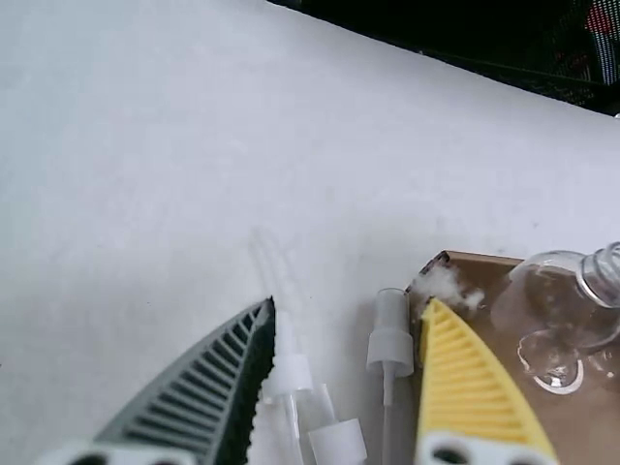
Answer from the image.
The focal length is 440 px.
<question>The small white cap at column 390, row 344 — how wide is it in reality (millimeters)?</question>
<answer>Roughly 16 mm</answer>
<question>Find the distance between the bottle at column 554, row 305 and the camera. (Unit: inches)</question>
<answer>Roughly 6.5 in</answer>
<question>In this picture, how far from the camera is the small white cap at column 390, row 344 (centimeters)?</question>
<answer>Roughly 19.9 cm</answer>
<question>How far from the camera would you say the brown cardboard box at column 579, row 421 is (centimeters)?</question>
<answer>Roughly 22.2 cm</answer>
